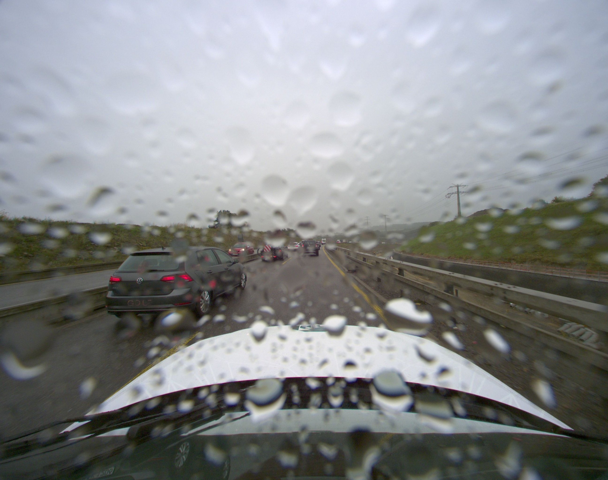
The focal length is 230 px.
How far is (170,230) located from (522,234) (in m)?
82.4

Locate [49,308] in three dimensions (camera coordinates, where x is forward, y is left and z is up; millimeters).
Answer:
(4430, 5039, -1349)

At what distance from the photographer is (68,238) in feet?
65.4

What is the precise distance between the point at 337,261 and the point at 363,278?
6956 millimetres

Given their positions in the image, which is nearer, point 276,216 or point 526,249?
point 276,216

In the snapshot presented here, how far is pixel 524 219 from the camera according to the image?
2819 inches

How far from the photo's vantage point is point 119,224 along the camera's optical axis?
3065cm

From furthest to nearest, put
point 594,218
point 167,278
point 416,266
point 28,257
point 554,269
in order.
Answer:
point 594,218
point 554,269
point 28,257
point 416,266
point 167,278

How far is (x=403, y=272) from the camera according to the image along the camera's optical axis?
5.73 m

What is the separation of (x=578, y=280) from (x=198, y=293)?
5320 cm

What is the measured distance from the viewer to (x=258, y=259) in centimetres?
2018

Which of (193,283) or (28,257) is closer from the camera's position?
(193,283)

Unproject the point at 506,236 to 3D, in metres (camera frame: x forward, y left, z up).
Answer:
(65.50, -57.19, 0.66)

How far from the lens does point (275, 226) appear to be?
16.9 metres

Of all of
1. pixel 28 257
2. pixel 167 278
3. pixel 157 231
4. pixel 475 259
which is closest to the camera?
pixel 167 278

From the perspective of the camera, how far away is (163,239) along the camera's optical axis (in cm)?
3352

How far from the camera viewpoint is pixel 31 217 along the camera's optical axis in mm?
20385

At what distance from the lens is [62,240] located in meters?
19.6

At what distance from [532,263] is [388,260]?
60596 mm

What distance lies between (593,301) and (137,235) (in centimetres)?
6378

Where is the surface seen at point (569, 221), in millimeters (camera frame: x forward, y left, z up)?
(51062, -58716, 3906)

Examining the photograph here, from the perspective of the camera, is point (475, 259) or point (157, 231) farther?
point (475, 259)

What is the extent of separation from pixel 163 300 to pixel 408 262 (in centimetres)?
497
